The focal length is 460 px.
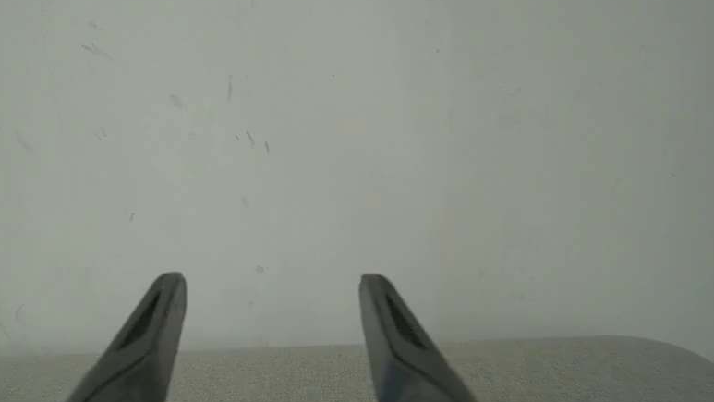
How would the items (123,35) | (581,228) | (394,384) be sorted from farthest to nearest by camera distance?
(581,228) → (123,35) → (394,384)

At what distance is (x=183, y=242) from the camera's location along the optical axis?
532mm

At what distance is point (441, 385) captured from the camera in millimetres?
75

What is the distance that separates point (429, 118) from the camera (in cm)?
50.8

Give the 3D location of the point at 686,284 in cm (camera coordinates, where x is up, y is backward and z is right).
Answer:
(-9.6, -57.6, 37.0)

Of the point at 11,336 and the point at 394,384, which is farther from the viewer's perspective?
the point at 11,336

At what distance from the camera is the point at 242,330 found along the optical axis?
572 millimetres

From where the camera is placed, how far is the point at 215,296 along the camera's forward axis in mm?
556

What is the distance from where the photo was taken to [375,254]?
0.549 meters

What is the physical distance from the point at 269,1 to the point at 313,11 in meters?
0.046

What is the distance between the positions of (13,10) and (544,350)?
25.00 inches

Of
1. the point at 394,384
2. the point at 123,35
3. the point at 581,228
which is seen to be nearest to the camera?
the point at 394,384

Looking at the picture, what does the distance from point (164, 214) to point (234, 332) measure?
0.179 m

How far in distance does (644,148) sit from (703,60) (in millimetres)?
97

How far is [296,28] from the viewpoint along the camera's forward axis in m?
0.470

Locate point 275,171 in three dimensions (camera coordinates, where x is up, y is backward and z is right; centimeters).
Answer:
(3.3, -51.3, -9.3)

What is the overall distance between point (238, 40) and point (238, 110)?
0.233ft

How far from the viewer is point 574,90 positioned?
0.512 meters

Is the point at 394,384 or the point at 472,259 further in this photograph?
the point at 472,259

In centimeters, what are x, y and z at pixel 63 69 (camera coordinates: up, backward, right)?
(14.6, -46.0, -32.0)

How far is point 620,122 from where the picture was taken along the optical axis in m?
0.524

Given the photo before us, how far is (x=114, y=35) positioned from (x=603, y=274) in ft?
1.975

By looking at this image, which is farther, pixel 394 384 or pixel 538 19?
pixel 538 19
